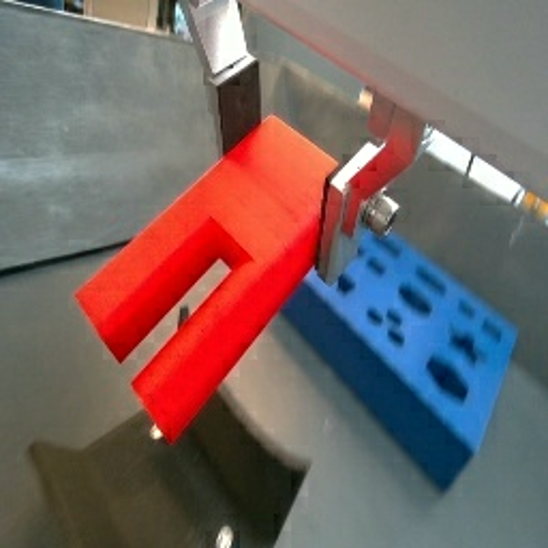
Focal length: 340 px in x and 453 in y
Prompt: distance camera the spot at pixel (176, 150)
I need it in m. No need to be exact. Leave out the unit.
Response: 0.45

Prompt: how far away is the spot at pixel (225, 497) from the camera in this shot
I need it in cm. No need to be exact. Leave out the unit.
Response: 23

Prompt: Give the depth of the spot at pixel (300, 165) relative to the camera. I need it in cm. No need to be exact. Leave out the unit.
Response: 13

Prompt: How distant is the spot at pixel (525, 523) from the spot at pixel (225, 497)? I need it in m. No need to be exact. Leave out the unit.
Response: 0.28

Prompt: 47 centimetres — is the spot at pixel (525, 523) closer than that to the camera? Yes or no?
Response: Yes

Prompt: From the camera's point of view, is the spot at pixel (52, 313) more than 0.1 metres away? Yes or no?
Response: Yes

